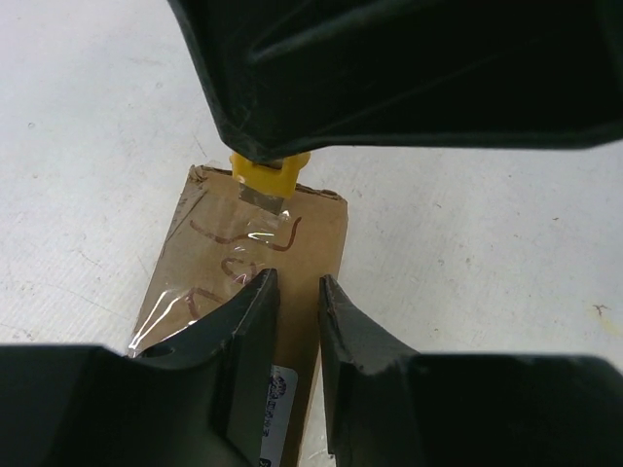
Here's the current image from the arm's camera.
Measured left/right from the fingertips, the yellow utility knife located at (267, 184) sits 0.009 m to the left.
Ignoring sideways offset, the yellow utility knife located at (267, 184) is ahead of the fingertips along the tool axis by 0.010 m.
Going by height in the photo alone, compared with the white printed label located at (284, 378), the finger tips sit higher.
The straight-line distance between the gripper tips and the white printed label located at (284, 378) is 0.036 m.
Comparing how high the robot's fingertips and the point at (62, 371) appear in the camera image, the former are higher.
